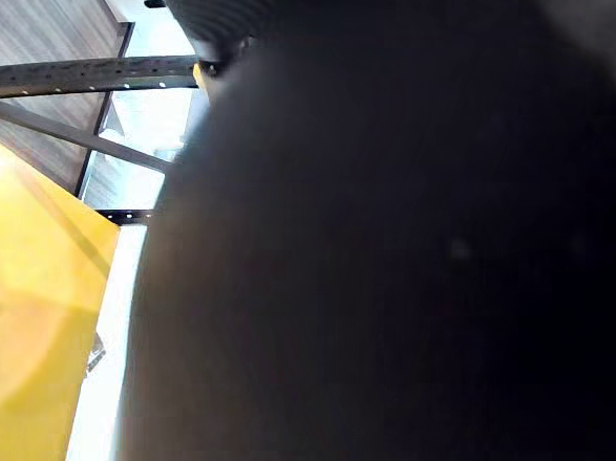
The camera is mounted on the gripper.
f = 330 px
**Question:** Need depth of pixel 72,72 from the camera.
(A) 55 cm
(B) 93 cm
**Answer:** A

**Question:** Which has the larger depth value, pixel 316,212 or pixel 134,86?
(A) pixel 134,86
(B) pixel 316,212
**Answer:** A

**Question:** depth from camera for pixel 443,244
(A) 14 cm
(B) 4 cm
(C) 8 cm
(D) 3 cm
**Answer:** B

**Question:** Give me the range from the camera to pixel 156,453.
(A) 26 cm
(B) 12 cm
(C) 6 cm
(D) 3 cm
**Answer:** C

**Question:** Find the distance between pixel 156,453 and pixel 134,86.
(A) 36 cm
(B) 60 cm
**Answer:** B

